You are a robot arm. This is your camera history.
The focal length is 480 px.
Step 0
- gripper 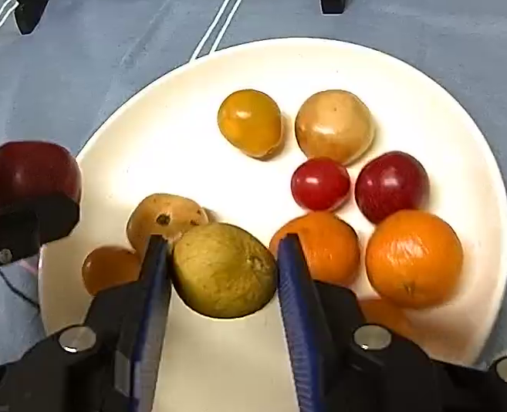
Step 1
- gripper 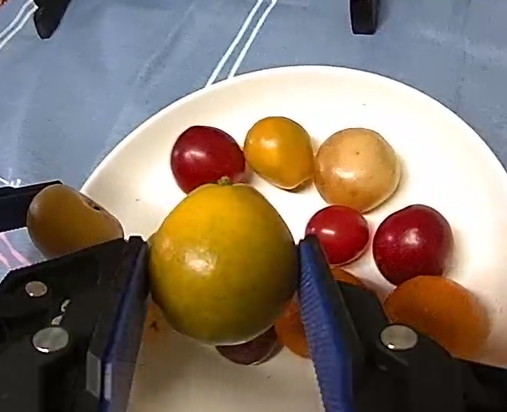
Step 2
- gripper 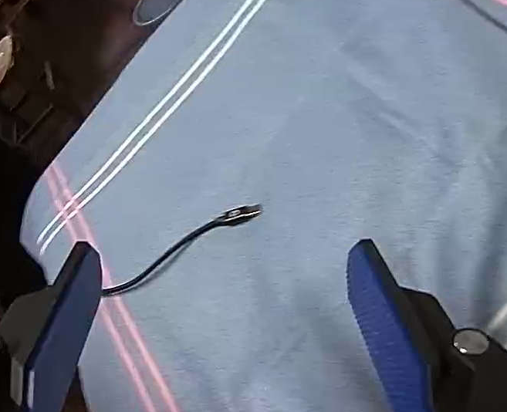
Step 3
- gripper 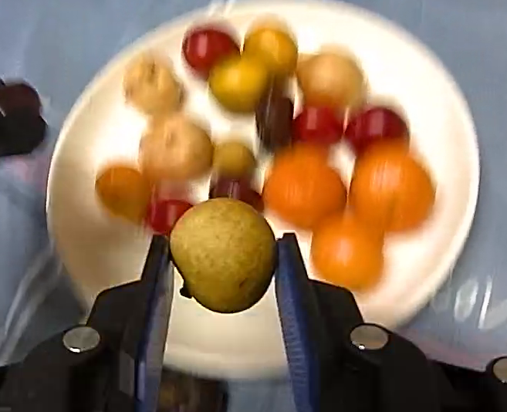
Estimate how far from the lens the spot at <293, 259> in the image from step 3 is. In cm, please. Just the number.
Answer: 11
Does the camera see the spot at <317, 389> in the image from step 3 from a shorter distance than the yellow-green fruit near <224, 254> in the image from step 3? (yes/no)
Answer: Yes
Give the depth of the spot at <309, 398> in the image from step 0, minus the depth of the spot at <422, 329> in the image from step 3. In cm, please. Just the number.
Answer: -15
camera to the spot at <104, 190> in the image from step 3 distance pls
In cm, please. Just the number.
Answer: 27
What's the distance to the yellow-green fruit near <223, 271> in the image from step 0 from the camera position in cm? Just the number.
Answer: 12
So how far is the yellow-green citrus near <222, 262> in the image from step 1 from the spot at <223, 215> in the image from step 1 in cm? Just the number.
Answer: 1
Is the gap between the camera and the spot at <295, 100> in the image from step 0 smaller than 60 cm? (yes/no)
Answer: Yes
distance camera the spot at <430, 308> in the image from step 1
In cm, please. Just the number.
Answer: 18
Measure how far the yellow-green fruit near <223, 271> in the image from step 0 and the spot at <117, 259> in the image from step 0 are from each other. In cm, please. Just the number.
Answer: 14
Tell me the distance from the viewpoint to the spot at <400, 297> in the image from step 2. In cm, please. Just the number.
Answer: 10
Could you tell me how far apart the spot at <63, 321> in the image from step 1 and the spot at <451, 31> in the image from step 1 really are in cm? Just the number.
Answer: 30
